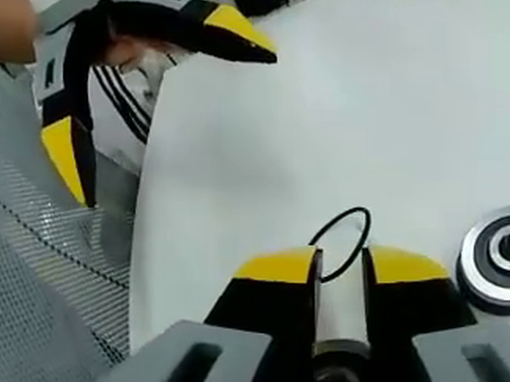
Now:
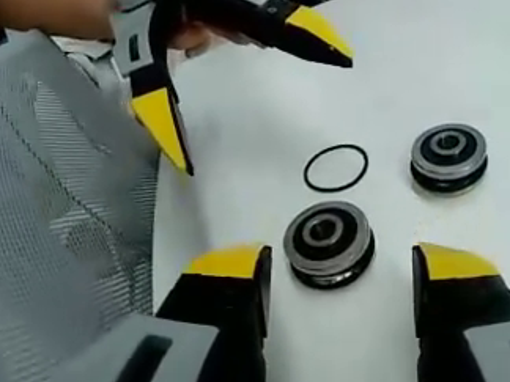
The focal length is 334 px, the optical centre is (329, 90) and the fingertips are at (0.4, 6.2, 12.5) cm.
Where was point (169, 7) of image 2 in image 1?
[94, 23]
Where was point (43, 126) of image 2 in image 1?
[5, 168]
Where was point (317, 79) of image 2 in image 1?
[310, 79]
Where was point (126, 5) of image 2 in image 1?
[48, 27]
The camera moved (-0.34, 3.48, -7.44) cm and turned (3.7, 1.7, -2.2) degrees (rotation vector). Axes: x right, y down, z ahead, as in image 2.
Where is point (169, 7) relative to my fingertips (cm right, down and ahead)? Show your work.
Match in image 1: (94, 23)
Lens distortion: too large to triangulate
Depth by eye ≈ 21.6 cm
Right of the camera ≈ -11.5 cm
Down from the camera ≈ -6.0 cm
From the fingertips = (right, down, depth) - fingertips = (-11.5, -6.0, 21.6) - (0.4, 6.2, 12.5) = (-11.9, -12.2, 9.1) cm
Would closing now pinch that exact spot? no
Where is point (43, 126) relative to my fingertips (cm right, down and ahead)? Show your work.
Match in image 1: (5, 168)
Lens distortion: too large to triangulate
Depth by eye ≈ 18.9 cm
Right of the camera ≈ -22.4 cm
Down from the camera ≈ 2.8 cm
From the fingertips = (right, down, depth) - fingertips = (-22.4, 2.8, 18.9) - (0.4, 6.2, 12.5) = (-22.8, -3.4, 6.4) cm
Would closing now pinch that exact spot? no
